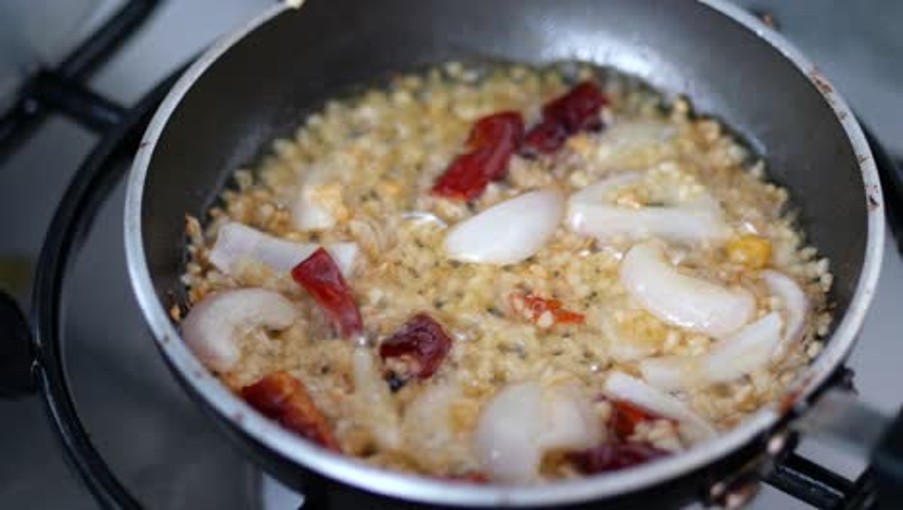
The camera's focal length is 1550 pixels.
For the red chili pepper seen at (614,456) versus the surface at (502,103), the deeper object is the surface at (502,103).
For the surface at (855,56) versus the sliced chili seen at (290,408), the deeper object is the surface at (855,56).
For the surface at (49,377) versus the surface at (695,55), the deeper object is the surface at (695,55).
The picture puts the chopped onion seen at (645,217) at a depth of 365 mm.
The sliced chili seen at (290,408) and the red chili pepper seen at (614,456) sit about 68 mm from each other.
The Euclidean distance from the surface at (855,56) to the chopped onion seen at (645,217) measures 89 mm.
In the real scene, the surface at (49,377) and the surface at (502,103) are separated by 141 mm, point to point.
